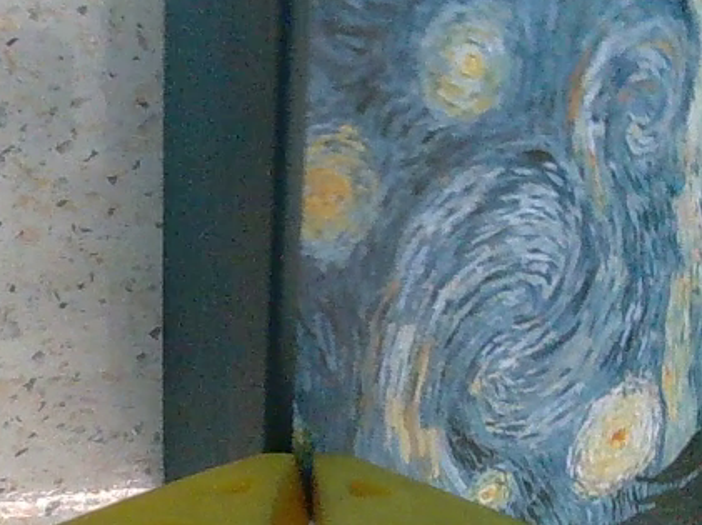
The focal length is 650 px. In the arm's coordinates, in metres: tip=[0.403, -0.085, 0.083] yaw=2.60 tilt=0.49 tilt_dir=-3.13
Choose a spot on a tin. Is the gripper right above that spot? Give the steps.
Tin: at (502, 215)
Where the gripper would land: (197, 359)
Error right in the picture ~ 0.031 m
Error up in the picture ~ 0.037 m
Picture right, in the arm's axes = (cos(yaw), sin(yaw)) = (cos(2.60), sin(2.60)) = (-0.857, 0.516)
Picture up, in the arm's axes = (-sin(yaw), cos(yaw)) = (-0.516, -0.857)
Move = error right * picture right + error up * picture up = 0.031 * (-0.857, 0.516) + 0.037 * (-0.516, -0.857) = (-0.046, -0.016) m
Target = tip + move = (0.403, -0.085) + (-0.046, -0.016) = (0.357, -0.101) m
Distance to move = sqrt((-0.046)**2 + (-0.016)**2) = 0.049 m
Lined up (within 0.02 m)? 0.049 >= 0.02, so no
